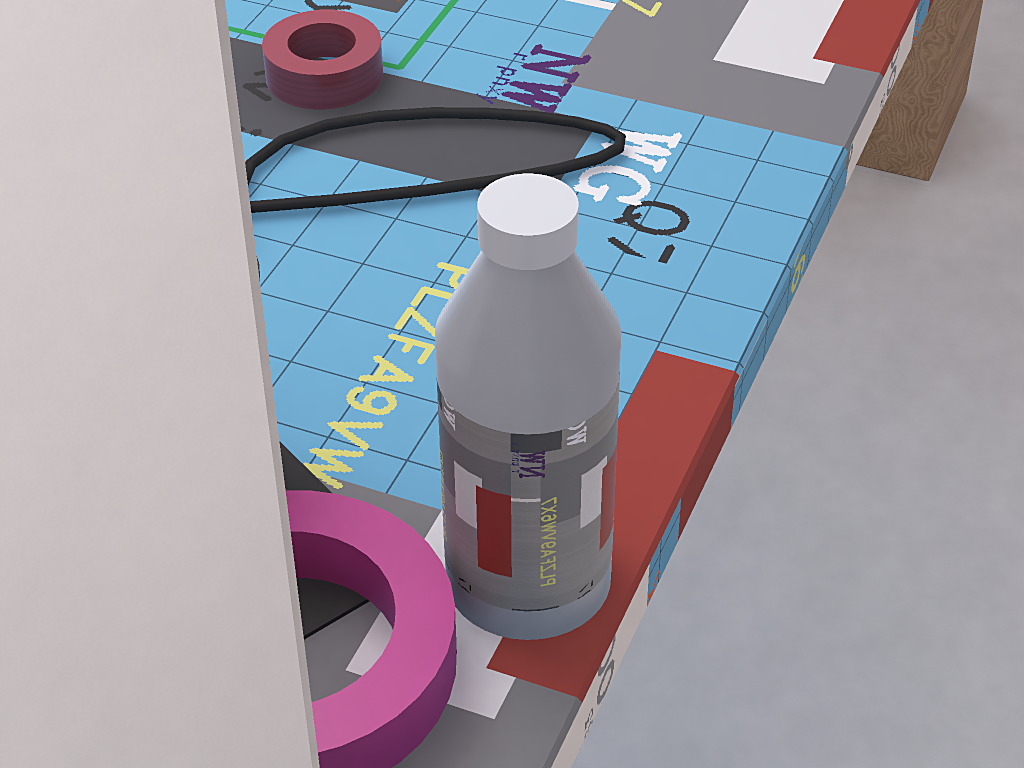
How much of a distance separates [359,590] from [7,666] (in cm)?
32.9

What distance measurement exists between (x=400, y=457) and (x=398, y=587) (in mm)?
91

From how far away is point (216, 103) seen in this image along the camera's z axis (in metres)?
0.311

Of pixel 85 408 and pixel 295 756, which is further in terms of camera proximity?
pixel 295 756

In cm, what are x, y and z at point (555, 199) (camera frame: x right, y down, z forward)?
(1.3, -5.5, 57.4)

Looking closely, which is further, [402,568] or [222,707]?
[402,568]

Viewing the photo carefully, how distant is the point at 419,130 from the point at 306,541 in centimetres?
27.5

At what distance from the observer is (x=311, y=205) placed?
0.835 m

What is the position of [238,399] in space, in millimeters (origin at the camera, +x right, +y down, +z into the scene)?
(-50, 3, 352)

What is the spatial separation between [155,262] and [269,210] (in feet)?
1.700

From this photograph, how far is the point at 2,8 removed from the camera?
0.275 metres

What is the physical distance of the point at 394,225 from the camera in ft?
2.730

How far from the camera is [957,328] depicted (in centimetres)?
193.8

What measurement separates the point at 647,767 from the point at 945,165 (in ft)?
2.903

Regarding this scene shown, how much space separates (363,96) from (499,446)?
0.342m

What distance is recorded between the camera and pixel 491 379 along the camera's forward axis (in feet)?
1.924

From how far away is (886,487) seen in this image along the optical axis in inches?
69.93

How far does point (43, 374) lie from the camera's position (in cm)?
31.7

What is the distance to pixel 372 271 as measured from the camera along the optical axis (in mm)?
809

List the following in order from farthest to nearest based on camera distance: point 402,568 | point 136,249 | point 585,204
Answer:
point 585,204 → point 402,568 → point 136,249

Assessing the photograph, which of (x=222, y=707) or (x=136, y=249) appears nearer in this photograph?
(x=136, y=249)

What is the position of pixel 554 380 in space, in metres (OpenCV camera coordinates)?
(0.013, -0.001, 0.585)

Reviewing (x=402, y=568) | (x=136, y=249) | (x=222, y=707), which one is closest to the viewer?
(x=136, y=249)
